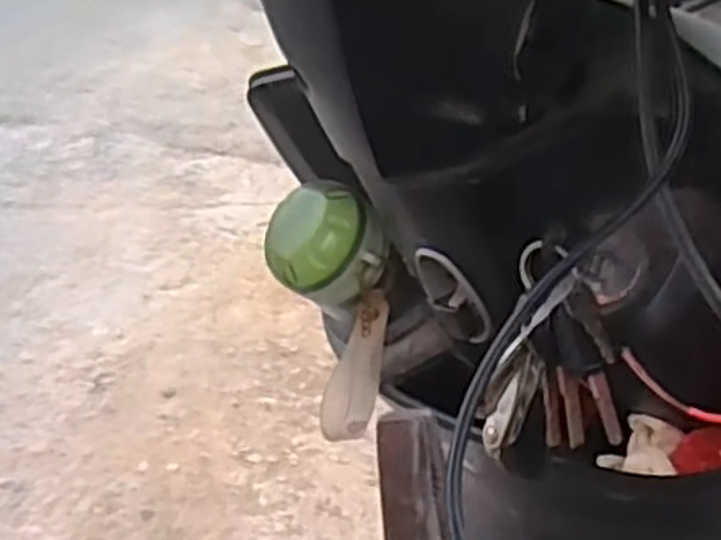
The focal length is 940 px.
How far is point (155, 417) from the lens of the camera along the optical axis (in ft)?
5.905

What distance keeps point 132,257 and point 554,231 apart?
199.6 centimetres

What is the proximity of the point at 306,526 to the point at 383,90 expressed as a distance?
113.2 centimetres

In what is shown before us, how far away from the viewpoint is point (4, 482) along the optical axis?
5.020 ft

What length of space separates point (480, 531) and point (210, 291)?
1755 millimetres

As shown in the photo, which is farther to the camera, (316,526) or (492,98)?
(316,526)

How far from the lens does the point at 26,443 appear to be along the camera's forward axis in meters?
1.659

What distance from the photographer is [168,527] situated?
146.1 centimetres

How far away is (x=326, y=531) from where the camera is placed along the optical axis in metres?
1.404

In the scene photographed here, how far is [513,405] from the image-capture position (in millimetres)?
439

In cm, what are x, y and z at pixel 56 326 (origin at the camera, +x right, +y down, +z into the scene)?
(-66.8, 12.3, 203.0)

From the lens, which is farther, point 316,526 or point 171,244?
point 171,244

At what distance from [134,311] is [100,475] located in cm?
51.5

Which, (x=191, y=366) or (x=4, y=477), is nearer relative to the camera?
(x=4, y=477)

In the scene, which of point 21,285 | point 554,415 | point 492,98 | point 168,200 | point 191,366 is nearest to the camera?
point 492,98

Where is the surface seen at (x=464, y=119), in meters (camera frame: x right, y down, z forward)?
(0.043, -0.063, 0.395)

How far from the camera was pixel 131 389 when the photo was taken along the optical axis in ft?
6.168

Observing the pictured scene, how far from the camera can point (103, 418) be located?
1775 millimetres

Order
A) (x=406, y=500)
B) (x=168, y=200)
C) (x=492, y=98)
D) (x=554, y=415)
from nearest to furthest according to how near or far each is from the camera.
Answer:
(x=406, y=500)
(x=492, y=98)
(x=554, y=415)
(x=168, y=200)

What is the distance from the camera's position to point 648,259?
435 mm

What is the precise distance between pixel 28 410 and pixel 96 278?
0.549 metres

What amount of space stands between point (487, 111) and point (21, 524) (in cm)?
127.9

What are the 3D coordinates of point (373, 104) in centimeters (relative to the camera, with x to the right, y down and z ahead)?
(0.5, -7.0, 39.6)
